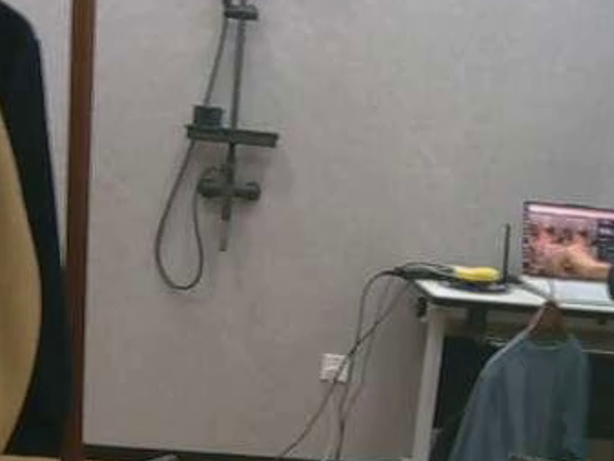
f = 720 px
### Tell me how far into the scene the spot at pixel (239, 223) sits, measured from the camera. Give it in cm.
231.1 cm

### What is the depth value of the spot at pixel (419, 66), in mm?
2297 mm

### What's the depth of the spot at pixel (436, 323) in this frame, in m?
2.097 m

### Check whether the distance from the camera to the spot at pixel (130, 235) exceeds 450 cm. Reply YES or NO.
NO

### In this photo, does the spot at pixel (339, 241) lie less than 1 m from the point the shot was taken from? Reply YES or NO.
NO

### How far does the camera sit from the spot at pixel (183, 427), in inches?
92.8 in

